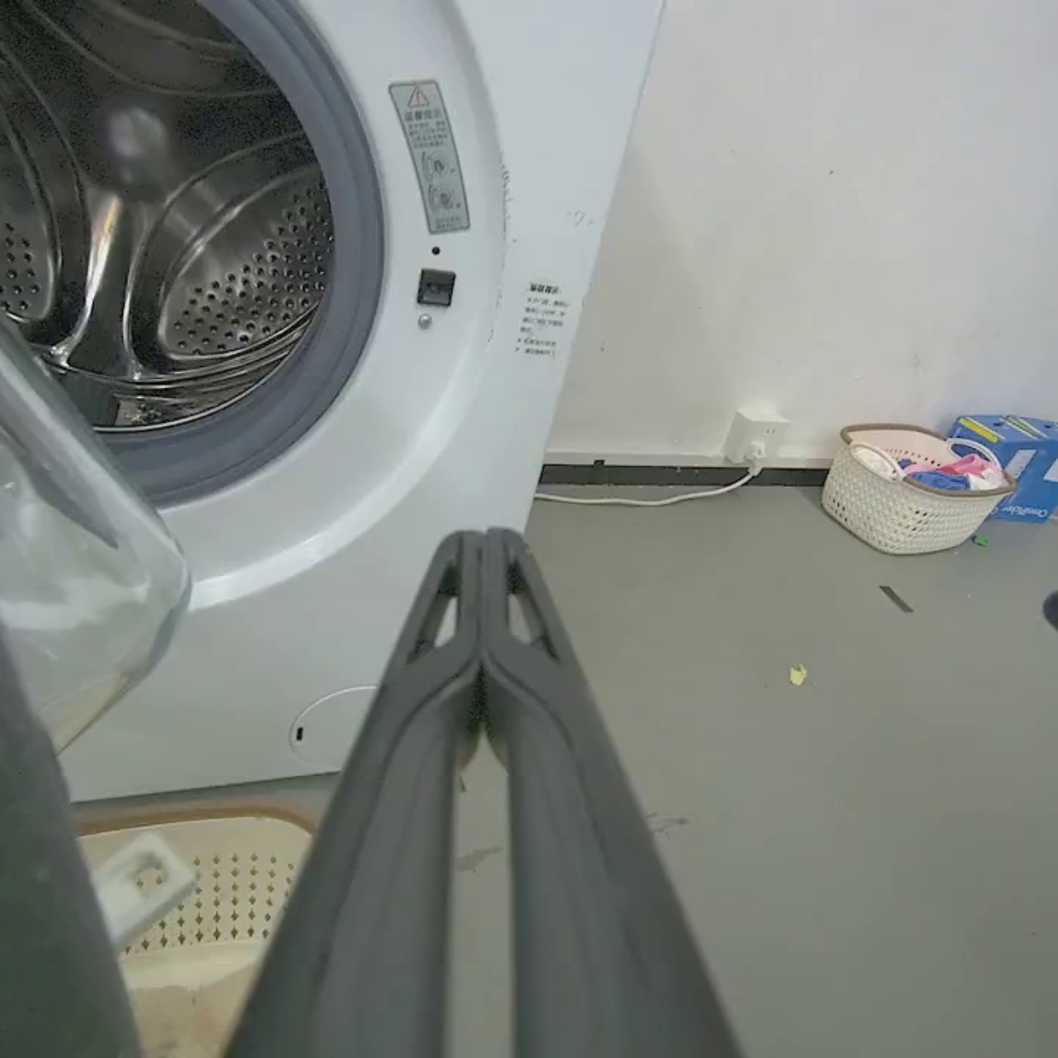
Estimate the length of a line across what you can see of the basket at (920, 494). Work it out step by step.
Real span ≈ 27.9 cm
Opposite edges: (831, 471), (990, 512)
Apparent span = √((990 - 831)² + (512 - 471)²) = 164 px
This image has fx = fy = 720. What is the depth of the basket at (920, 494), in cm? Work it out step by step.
Distance from the camera = focal length · real span / apparent span = 720 · 27.9 / 164 = 122.5 cm
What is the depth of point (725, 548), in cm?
117.3
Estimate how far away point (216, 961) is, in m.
0.515
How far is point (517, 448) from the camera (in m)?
0.505
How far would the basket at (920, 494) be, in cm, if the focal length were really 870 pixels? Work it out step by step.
Distance from the camera = focal length · real span / apparent span = 870 · 27.9 / 164 = 148.0 cm
